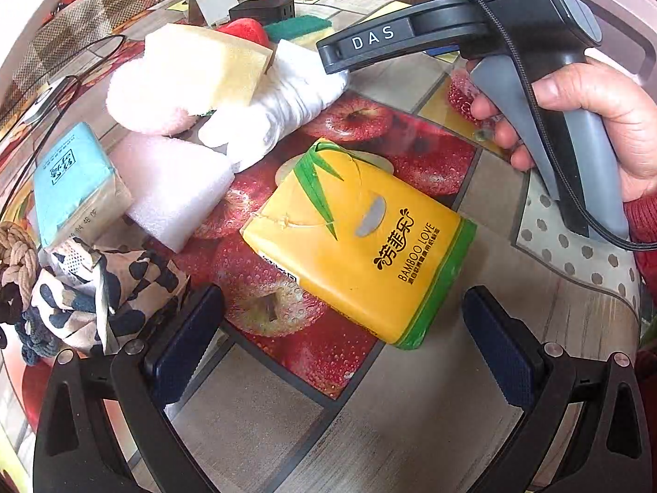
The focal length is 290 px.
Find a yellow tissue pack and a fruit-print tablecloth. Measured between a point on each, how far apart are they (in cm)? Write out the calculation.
Yellow tissue pack: at (362, 241), depth ≈ 9.5 cm
Fruit-print tablecloth: at (441, 395), depth ≈ 9.0 cm
Gap across the image ≈ 6.9 cm
Depth gap = 9.5 - 9.0 = 0.5 cm
Total distance = sqrt(gap across the image^2 + depth gap^2) = sqrt(6.9^2 + 0.5^2) = 6.9 cm
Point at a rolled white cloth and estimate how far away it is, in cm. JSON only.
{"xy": [283, 102], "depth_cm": 14.5}
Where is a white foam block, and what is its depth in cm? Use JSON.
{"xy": [176, 185], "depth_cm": 12.3}
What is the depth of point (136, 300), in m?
0.080
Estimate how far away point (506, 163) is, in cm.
15.6
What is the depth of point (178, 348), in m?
0.069
